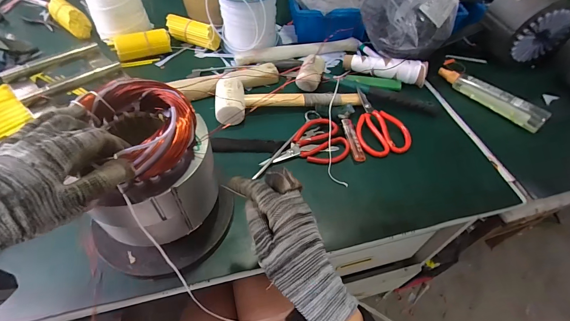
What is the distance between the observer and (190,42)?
0.690 meters

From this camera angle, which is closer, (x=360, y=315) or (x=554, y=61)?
(x=360, y=315)

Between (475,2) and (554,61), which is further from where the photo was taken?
(475,2)

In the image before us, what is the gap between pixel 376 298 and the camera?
1.054m

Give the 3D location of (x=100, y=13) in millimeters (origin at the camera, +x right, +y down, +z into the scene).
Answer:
(-408, -324, 644)

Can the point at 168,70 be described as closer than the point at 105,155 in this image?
No

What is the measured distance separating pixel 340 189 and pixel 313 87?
233 millimetres

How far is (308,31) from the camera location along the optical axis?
2.321ft

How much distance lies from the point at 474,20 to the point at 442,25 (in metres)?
0.202

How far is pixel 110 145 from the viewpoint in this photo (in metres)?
0.259

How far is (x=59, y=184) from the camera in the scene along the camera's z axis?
0.217 m

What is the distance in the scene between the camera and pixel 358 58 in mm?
625

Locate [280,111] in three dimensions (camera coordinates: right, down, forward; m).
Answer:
(-0.009, -0.097, 0.576)

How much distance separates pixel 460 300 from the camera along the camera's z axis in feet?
3.550

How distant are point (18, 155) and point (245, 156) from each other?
1.003 feet

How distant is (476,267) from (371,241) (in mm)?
900

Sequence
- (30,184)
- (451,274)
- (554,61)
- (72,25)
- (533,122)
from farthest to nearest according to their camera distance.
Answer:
(451,274)
(72,25)
(554,61)
(533,122)
(30,184)

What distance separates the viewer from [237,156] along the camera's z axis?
0.484 meters

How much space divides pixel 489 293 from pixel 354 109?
0.944m

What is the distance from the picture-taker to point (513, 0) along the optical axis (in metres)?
0.610

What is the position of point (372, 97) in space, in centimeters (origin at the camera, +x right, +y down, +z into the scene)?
(17.1, -12.4, 57.3)

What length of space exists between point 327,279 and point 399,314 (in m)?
0.982

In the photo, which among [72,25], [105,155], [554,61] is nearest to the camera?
[105,155]
